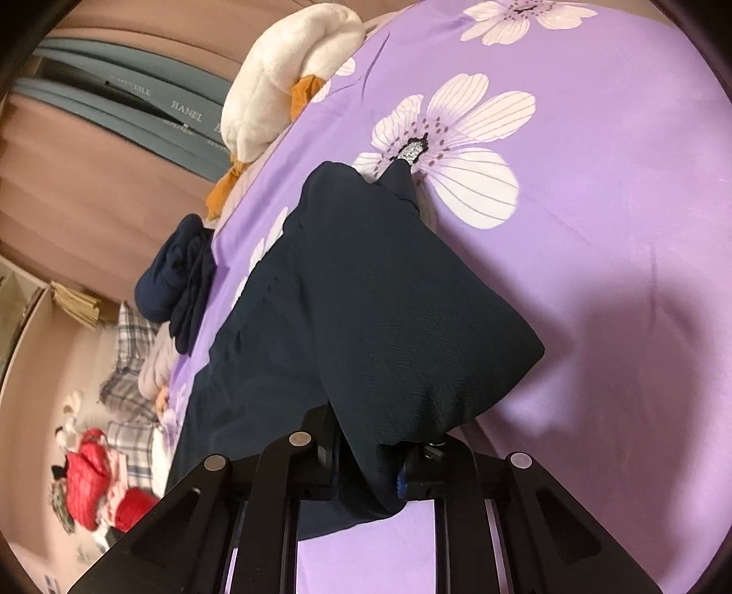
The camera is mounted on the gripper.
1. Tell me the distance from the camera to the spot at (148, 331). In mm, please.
about 1081 mm
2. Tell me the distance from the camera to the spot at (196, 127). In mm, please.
about 844 mm
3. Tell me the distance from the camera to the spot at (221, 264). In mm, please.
about 559 mm
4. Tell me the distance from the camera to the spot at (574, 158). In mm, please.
about 111 mm
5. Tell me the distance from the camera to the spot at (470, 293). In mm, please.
about 100 mm
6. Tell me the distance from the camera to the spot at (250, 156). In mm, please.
about 570 mm
